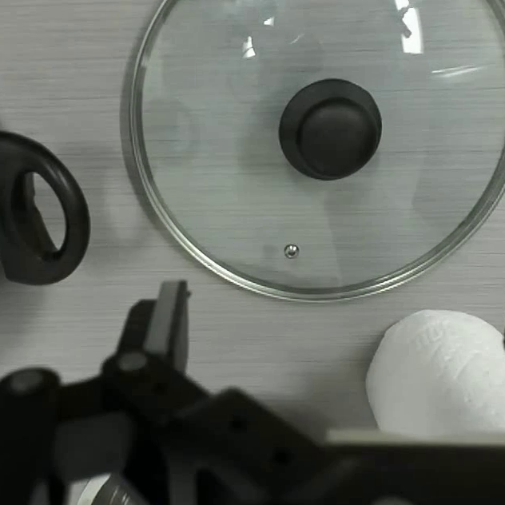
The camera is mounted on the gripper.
Input: If someone looks at a mirrored copy of this photo, which side, right or left, should they search for the black knob seen at column 332, row 125?
Output: left
Input: If you covered the left half of this photo with your hand, would most of the black knob seen at column 332, row 125 still be visible?
Output: yes
